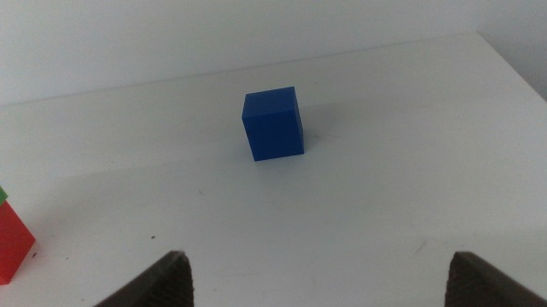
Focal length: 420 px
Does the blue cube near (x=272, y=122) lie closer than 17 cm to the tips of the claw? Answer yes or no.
No
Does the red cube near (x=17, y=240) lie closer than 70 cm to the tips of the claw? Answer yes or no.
Yes
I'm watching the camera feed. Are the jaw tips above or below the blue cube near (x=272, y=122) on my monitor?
Below
